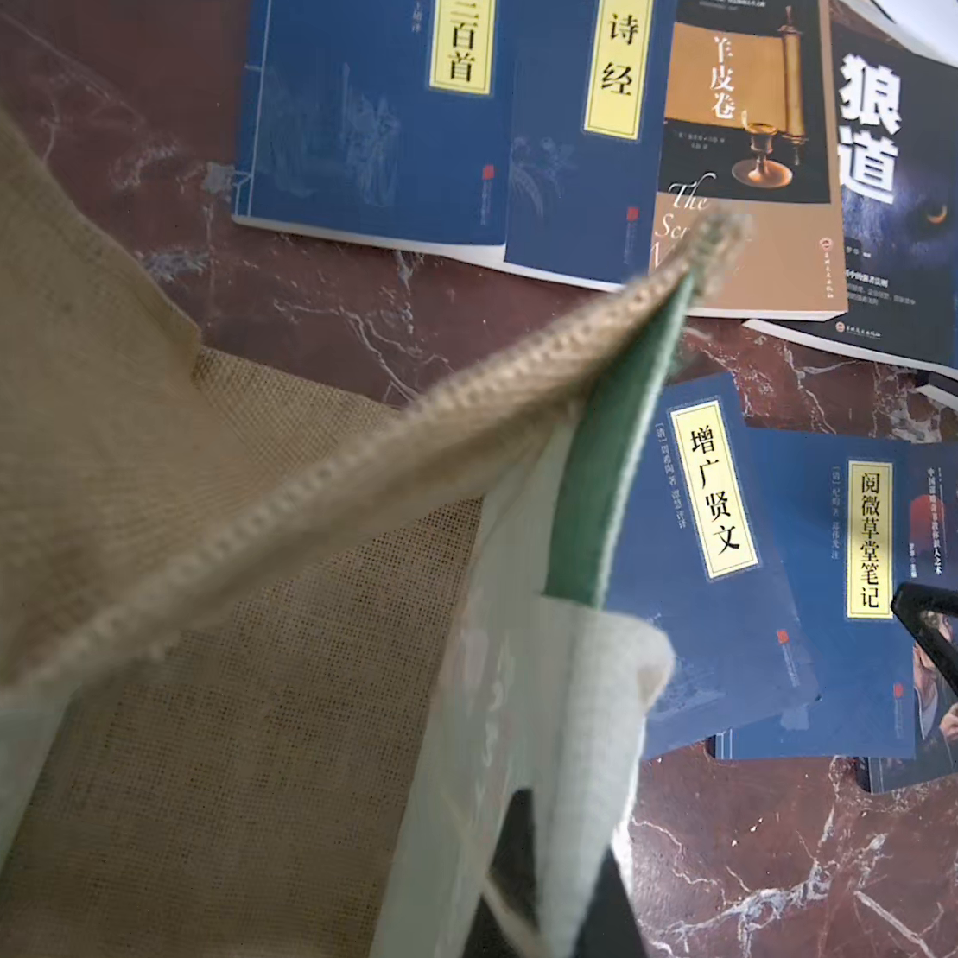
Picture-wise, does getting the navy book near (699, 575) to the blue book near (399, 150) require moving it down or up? up
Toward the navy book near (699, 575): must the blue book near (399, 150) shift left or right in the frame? right
